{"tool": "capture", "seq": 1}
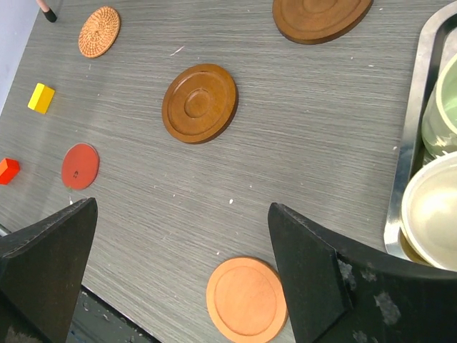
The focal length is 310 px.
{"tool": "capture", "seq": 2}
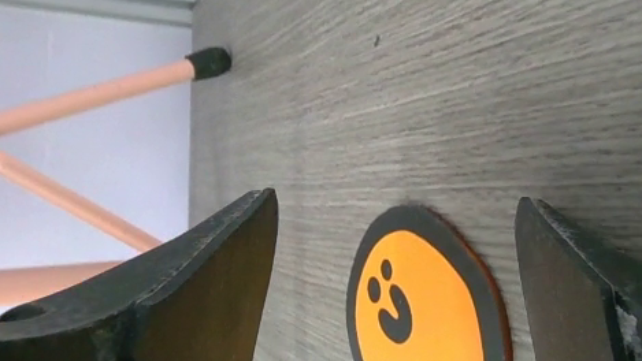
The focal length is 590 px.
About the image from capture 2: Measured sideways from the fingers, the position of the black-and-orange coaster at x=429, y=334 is 0.4 in right.
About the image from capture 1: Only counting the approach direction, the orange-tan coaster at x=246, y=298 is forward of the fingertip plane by 0.9 in.
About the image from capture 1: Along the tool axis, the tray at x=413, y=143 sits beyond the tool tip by 4.5 in.
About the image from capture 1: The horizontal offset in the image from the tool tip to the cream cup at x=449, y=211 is 9.0 in right.
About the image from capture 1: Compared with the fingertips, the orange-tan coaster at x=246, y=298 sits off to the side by 2.7 in right.
